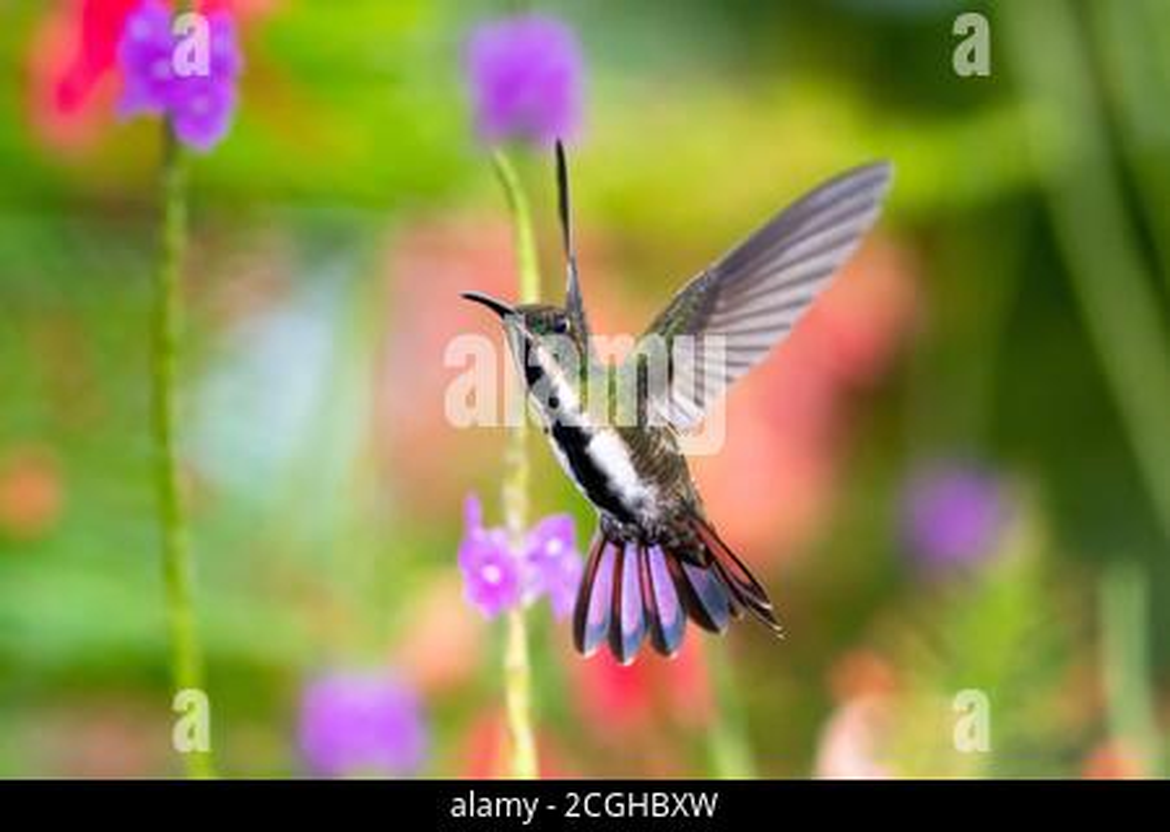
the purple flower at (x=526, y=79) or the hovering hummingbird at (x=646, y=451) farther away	the purple flower
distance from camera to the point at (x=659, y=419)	72 centimeters
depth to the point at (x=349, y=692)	112 centimeters
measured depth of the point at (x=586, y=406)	67 centimeters
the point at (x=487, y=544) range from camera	67 centimeters
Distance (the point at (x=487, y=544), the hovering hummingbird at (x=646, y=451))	5 centimeters
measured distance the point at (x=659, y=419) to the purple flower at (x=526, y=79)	16 centimeters
